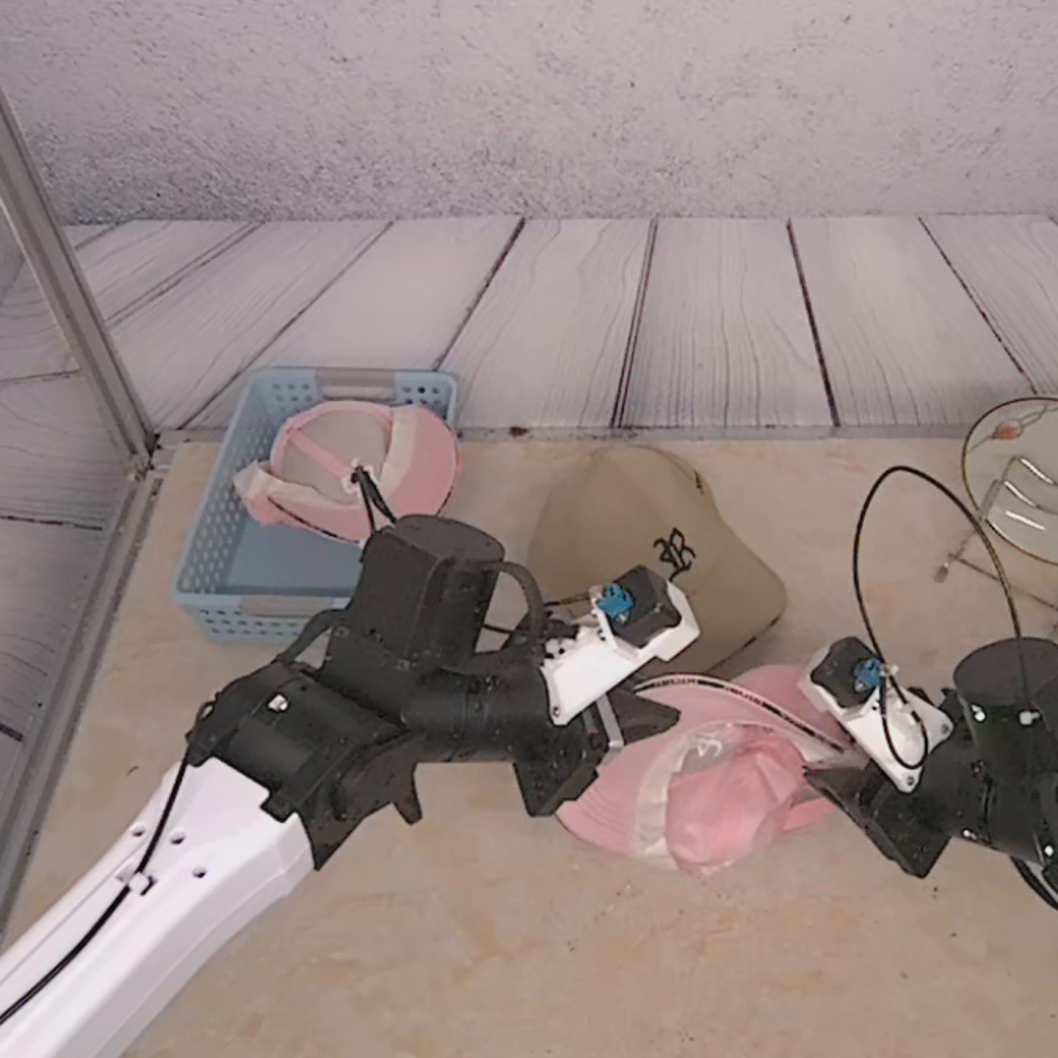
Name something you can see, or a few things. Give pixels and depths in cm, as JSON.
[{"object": "chrome wire plate rack", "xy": [1038, 538], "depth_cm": 109.2}]
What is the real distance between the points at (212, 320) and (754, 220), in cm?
53.8
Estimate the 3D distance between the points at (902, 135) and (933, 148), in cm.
3.1
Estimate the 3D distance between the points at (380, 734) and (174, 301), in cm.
76.3
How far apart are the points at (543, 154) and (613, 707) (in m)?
0.577
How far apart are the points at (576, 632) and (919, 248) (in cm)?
65.1
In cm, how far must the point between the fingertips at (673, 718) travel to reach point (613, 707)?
8.0
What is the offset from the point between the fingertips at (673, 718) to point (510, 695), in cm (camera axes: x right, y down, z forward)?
-8.9, -2.7, -8.9
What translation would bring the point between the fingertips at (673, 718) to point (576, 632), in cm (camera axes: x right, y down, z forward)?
-5.3, -6.2, -10.7
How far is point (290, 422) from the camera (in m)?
1.165
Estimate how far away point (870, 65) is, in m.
0.971
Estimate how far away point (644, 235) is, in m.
1.091
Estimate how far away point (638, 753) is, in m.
0.704
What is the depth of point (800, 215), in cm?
107.6
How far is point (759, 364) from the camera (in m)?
1.203
